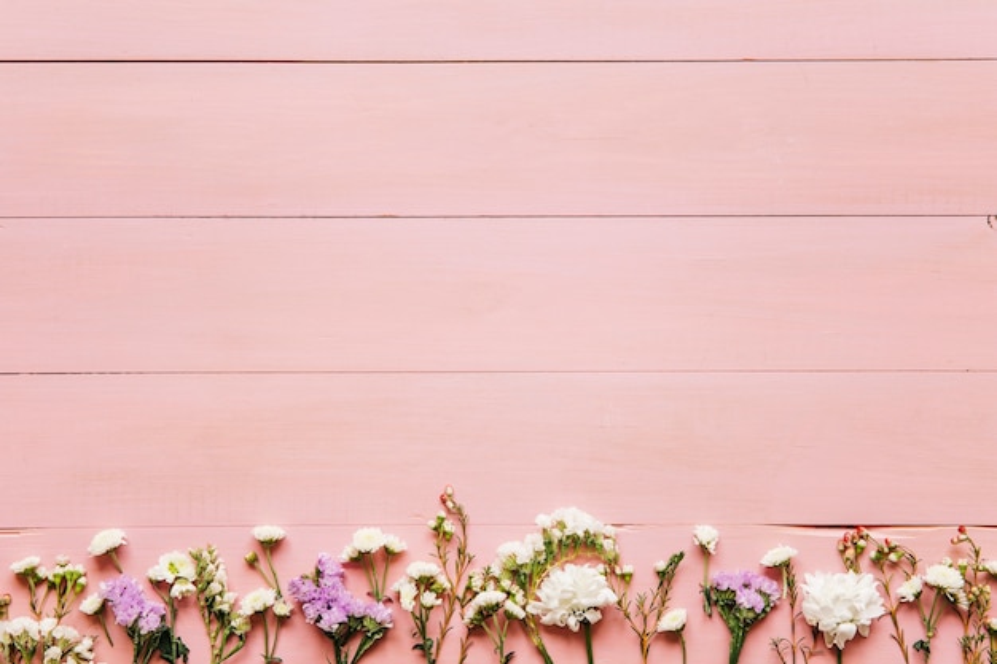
The actual distance between the lilac statice flower at [749, 589] and the cluster of purple flowers at [333, 599] is close to 10.9 inches.
The camera's distance to the point at [473, 209] comes out to 29.4 inches.
The camera's distance to the point at [188, 261] comes out to 29.2 inches.
From the viewpoint of this photo, the cluster of purple flowers at [333, 599] is 28.4 inches away.
The lilac statice flower at [749, 589] has a depth from the camera of 28.6 inches.
The range from the camera to the white carnation at [572, 597] is 28.3 inches.
Measured from the camera, the point at [304, 180] is 29.4 inches away.
The 3D distance between the white carnation at [572, 597] and the point at [473, 209] comes to 10.6 inches.
